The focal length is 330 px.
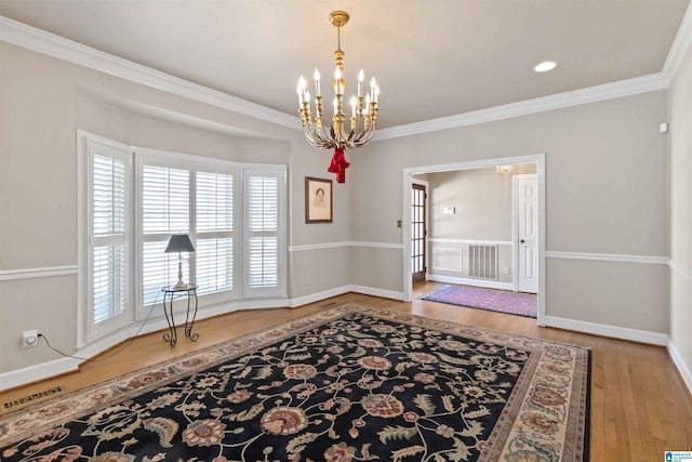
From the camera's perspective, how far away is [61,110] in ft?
9.79

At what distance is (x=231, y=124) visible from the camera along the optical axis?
4.38 m

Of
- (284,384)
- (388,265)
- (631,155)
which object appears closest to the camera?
(284,384)

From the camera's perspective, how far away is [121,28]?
2.71m

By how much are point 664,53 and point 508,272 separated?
4.25 metres

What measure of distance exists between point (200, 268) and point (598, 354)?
478 cm

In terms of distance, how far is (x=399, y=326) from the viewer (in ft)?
14.1

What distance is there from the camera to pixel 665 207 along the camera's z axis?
3.59m

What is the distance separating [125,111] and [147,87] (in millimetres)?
456

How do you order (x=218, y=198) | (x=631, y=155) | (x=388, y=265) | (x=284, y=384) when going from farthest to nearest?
(x=388, y=265), (x=218, y=198), (x=631, y=155), (x=284, y=384)

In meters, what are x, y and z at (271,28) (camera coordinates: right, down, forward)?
(-0.60, -1.63, 2.69)

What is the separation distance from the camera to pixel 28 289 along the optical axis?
2828mm

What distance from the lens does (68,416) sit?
2346 mm

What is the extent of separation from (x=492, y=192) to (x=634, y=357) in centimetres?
399

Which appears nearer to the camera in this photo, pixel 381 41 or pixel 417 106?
pixel 381 41

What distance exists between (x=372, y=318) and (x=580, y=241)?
2773mm

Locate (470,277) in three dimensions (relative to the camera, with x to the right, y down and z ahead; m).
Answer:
(2.63, 0.98, 7.06)

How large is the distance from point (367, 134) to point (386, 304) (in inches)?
133

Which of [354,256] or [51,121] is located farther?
[354,256]

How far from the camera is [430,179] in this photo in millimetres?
7574

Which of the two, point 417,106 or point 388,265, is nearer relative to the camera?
point 417,106

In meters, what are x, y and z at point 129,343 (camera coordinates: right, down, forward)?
(-2.42, 1.26, 3.74)

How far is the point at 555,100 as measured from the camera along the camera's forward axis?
4.18 meters
